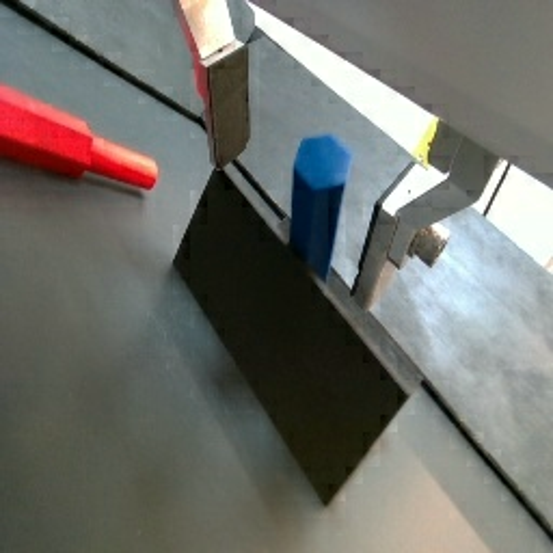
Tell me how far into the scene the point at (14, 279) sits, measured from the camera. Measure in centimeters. about 11.1 cm
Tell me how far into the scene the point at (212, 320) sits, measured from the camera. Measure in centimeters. about 16.9 cm
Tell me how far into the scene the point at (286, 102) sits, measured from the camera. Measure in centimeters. about 51.3 cm
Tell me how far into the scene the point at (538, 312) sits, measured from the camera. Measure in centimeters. about 35.7 cm
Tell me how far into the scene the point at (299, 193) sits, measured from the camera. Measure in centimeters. about 13.0 cm
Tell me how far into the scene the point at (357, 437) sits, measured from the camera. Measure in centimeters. about 12.9 cm
